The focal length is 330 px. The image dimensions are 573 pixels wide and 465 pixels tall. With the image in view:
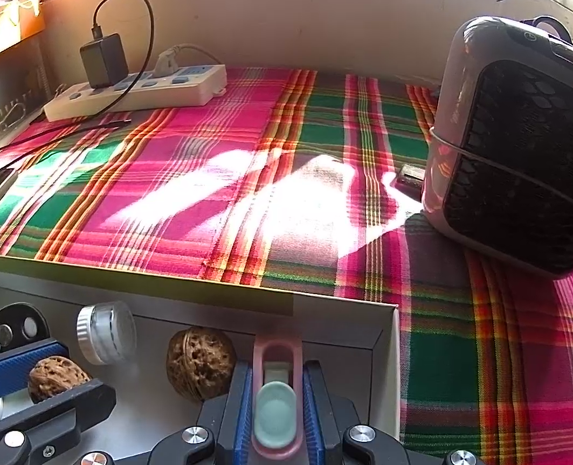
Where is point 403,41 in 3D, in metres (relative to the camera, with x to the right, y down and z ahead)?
(0.149, -0.251, 0.358)

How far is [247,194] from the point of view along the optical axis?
0.21 metres

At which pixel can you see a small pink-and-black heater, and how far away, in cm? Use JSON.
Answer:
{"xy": [540, 141], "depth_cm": 11.5}

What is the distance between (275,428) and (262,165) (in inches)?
7.18

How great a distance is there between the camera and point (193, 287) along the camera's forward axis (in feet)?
0.40

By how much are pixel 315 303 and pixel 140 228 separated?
129 mm

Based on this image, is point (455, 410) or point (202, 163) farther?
point (202, 163)

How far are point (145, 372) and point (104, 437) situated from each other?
3.5 centimetres

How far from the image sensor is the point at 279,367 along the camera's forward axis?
0.364 ft

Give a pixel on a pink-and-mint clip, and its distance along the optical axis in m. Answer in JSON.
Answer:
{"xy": [276, 405], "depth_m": 0.098}

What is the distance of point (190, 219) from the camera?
0.648ft

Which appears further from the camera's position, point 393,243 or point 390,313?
point 393,243

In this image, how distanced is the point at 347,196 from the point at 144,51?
16.35 inches

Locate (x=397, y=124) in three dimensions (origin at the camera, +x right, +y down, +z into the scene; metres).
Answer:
(0.105, -0.106, 0.296)

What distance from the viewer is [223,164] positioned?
0.24 meters

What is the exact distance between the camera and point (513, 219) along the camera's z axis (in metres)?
0.14

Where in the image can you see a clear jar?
[106, 332]

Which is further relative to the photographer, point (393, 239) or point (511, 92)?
point (393, 239)

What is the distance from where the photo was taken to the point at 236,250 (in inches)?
7.02

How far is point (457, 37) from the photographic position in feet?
0.42
